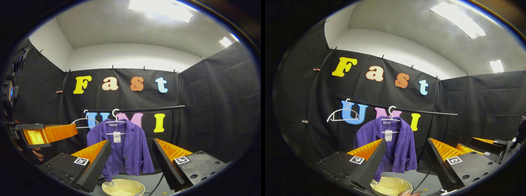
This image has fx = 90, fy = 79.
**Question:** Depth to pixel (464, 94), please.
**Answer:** It's roughly 0.86m from the lens.

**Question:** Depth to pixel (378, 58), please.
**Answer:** It's roughly 1.14m from the lens.

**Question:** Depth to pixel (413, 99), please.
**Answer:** It's roughly 1.21m from the lens.

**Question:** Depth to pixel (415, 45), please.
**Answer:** It's roughly 1.82m from the lens.

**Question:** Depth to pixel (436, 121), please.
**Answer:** It's roughly 1.26m from the lens.

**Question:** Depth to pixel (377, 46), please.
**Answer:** It's roughly 1.46m from the lens.

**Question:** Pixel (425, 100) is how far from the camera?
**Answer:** The camera is 1.28m from pixel (425, 100).

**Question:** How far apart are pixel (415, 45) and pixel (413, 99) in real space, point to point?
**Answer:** approx 1.68m

